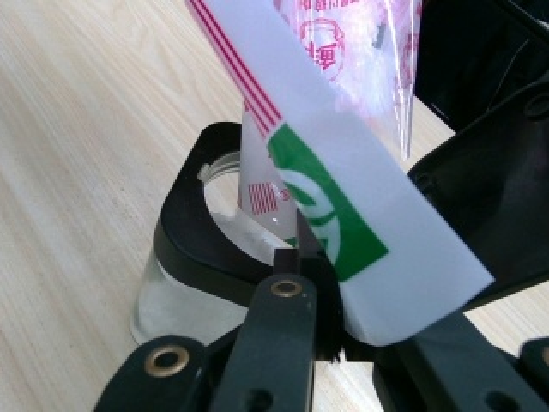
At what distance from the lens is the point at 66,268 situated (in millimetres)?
175

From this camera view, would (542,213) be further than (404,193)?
Yes

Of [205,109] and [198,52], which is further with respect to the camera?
[198,52]

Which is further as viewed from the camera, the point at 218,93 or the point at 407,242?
the point at 218,93

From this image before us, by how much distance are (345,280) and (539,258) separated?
0.196 feet

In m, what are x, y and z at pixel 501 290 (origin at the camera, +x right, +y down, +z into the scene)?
(0.062, 0.023, 0.098)

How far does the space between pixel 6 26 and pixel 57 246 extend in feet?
0.585

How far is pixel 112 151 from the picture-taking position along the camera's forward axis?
228mm

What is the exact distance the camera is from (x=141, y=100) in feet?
0.879

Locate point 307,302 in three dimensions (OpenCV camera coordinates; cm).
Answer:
(0.6, 1.8, 7.0)

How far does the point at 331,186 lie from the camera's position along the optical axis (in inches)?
2.79

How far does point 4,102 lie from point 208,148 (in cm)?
15.4

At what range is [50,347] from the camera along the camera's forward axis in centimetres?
15.3

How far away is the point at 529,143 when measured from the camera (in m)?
0.116

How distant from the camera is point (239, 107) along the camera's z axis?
1.031 feet

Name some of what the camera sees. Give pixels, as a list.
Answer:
- jar (168,301)

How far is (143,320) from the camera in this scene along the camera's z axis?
0.538ft
